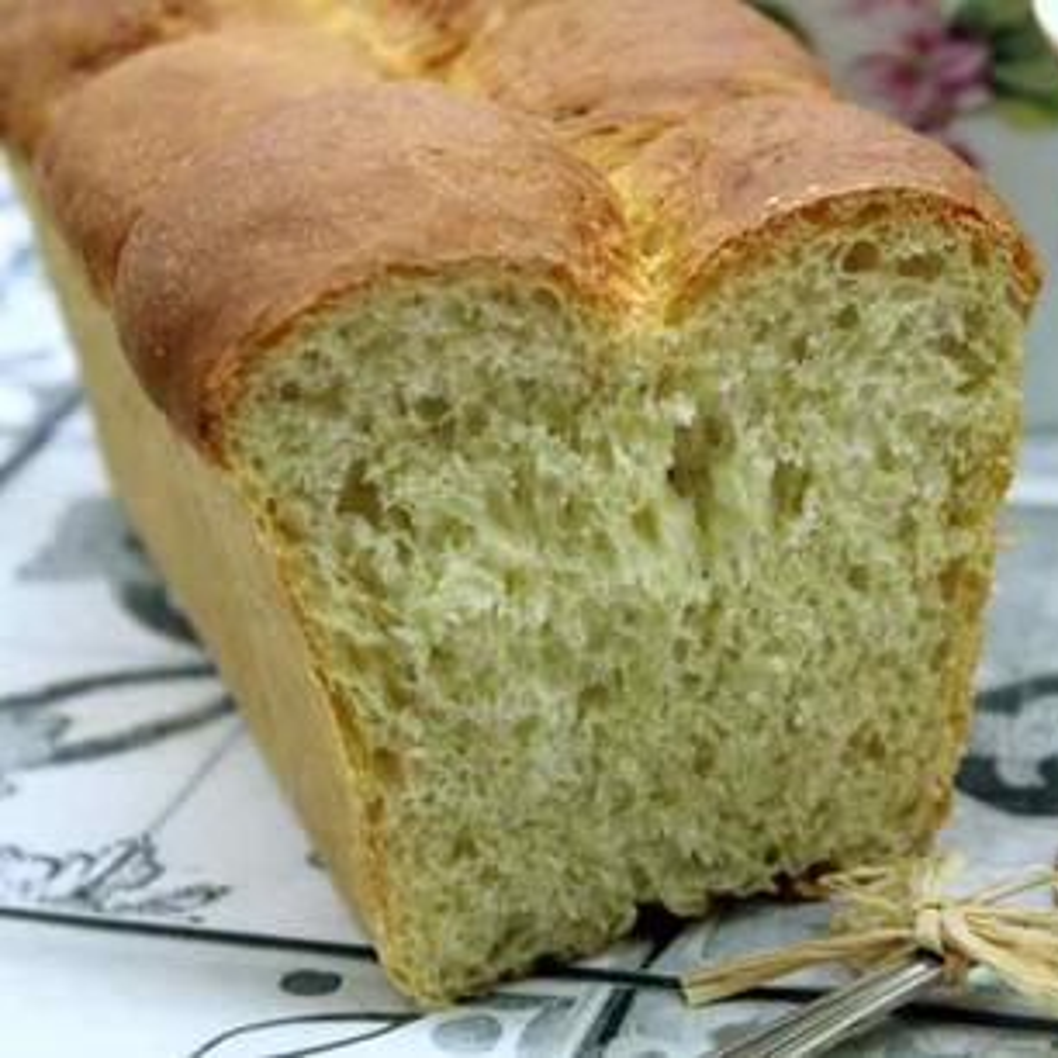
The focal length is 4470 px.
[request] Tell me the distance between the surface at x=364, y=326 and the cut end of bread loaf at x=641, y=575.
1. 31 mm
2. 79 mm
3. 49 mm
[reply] 3.
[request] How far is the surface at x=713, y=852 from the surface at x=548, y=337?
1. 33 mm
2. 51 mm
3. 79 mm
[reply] 3.
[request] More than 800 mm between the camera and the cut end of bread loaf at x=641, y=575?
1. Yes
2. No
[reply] 2.
